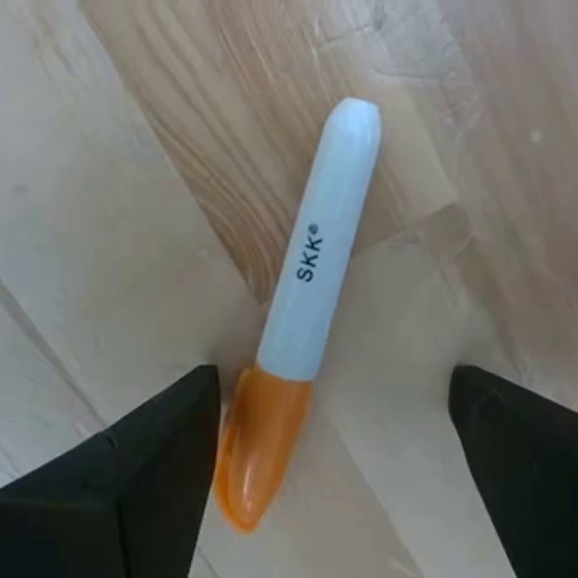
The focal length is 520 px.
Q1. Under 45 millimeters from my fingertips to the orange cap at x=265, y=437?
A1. Yes

